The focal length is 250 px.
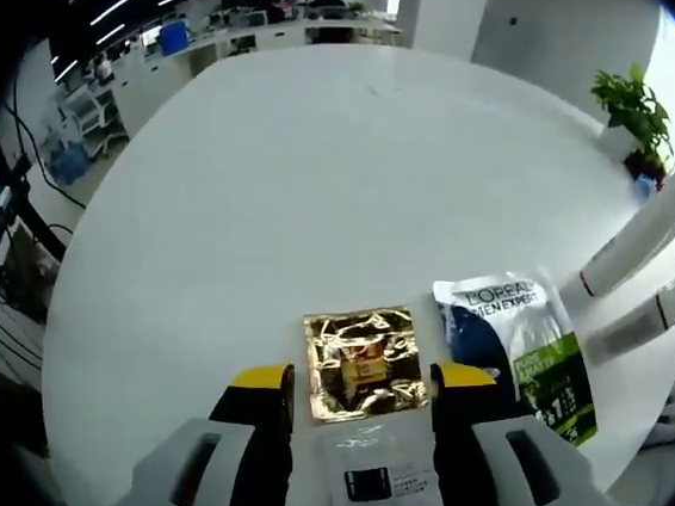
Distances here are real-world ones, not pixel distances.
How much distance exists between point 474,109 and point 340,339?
0.44 metres

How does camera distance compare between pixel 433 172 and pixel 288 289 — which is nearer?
pixel 288 289

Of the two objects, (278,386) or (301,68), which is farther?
(301,68)

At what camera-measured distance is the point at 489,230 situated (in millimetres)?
186

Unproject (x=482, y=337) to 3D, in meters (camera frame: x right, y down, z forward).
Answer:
(0.090, 0.052, 0.132)

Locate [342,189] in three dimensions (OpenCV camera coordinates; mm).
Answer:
(4, -54, 209)

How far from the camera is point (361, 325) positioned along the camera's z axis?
14.4cm

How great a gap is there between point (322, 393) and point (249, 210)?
0.484ft

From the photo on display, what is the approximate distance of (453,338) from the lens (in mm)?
134

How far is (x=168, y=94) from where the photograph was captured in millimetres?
1574

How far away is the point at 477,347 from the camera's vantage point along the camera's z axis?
129mm

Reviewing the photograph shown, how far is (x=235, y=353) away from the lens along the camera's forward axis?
0.439ft

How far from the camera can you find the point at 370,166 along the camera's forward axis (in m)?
0.23

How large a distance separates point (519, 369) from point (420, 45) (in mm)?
2746

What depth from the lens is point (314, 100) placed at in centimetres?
32.3

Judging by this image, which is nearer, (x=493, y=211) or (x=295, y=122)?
(x=493, y=211)

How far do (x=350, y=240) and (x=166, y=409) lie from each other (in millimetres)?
175
